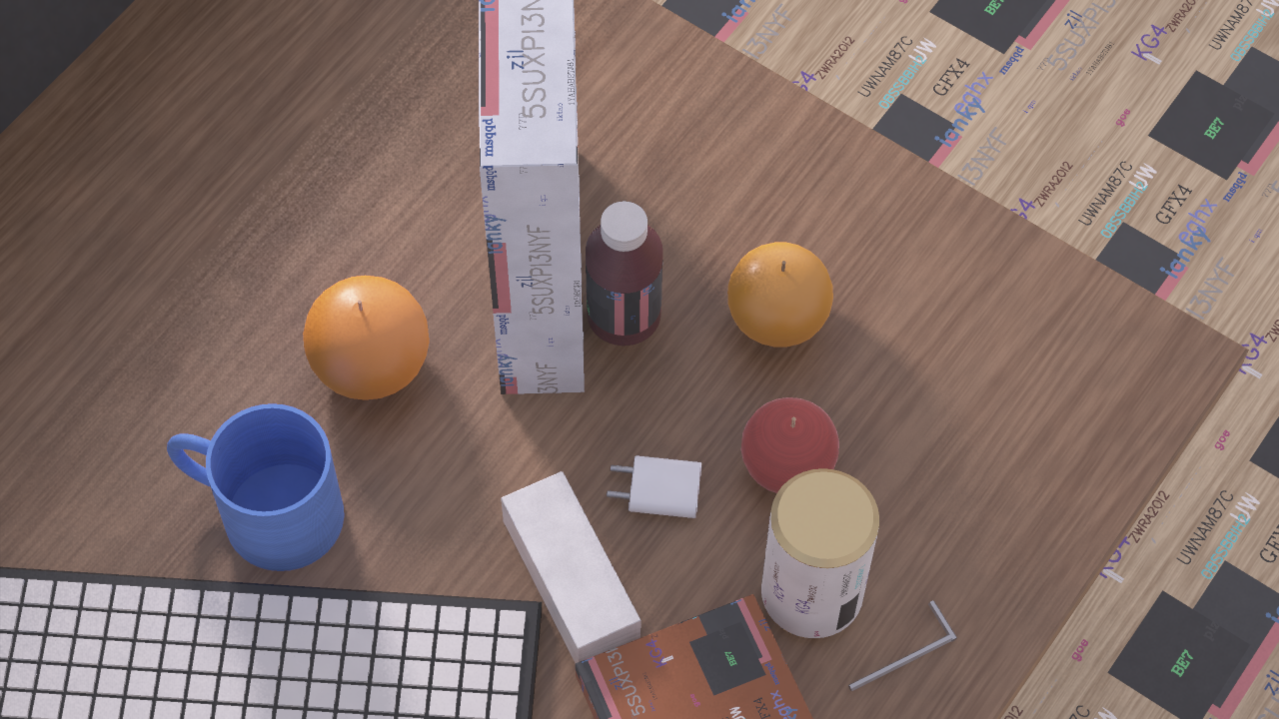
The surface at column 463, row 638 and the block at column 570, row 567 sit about 0.08 meters from each other.
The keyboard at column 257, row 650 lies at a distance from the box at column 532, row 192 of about 0.35 meters.
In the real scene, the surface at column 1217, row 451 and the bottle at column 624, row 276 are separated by 1.20 meters, point to point.
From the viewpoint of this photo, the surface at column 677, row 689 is 1.55 meters away.
